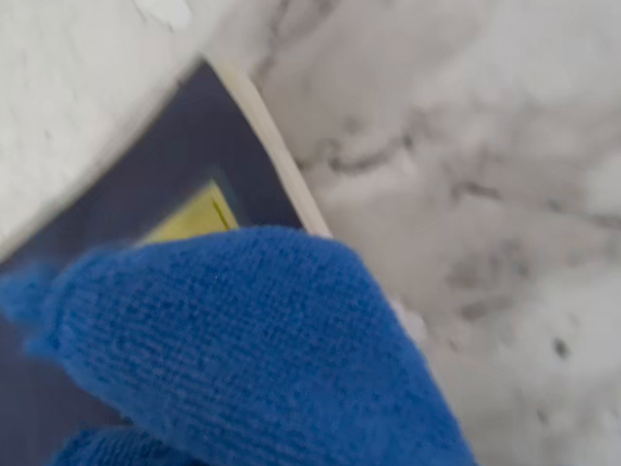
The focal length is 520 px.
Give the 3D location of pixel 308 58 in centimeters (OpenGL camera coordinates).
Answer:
(-0.1, 3.1, -10.6)

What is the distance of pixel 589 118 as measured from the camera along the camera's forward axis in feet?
0.31

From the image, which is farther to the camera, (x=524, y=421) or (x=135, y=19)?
(x=135, y=19)

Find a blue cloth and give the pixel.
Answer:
[284,365]

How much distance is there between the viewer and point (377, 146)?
10.3 centimetres

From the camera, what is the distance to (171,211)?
97 mm

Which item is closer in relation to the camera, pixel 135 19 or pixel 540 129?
pixel 540 129

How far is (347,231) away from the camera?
0.10 meters

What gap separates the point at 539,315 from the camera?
9.4 cm

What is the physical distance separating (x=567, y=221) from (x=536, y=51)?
0.03m

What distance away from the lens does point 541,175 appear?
95 millimetres

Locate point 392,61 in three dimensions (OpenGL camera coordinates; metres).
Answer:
(0.014, 0.028, -0.102)

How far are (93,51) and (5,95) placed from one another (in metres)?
0.03

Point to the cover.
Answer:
[15, 358]

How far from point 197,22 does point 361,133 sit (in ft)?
0.14

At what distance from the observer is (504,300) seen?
0.315 feet

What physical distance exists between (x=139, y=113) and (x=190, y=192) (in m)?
0.03

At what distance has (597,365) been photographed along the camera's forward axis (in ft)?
0.30
